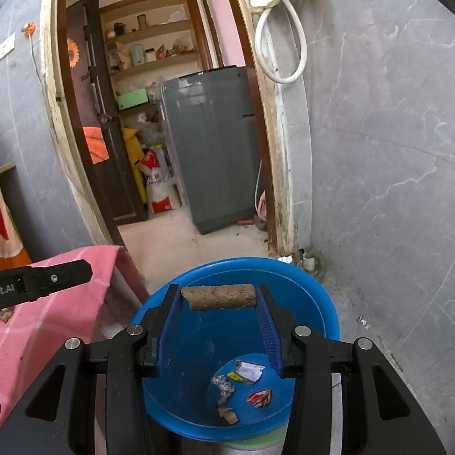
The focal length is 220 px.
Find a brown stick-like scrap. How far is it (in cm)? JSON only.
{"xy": [234, 296], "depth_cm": 11.0}
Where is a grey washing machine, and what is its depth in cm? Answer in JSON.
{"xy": [209, 122], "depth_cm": 88.3}
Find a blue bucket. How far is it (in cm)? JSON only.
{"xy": [181, 398], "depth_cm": 25.2}
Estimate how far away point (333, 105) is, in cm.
45.5
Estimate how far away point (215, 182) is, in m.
1.031
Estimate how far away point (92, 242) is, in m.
0.672
